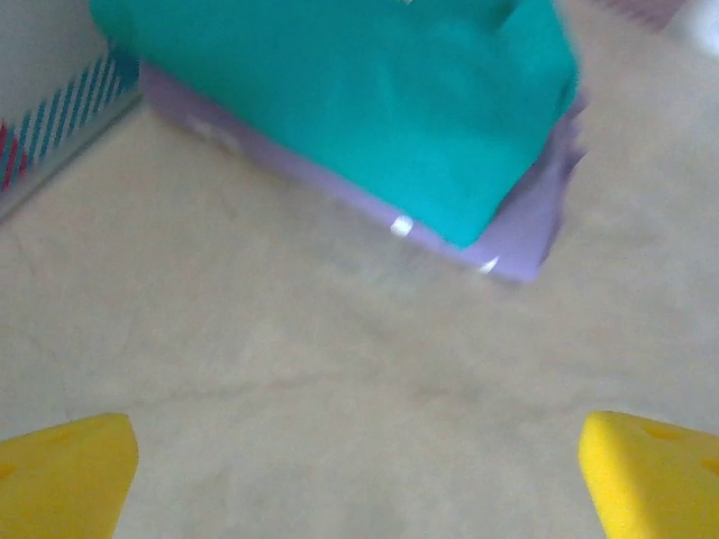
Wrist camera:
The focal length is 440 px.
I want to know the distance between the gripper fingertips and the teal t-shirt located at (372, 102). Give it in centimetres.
15 cm
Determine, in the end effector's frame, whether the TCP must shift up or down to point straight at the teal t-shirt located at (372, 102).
up
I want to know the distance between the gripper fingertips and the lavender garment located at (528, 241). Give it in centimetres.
17 cm
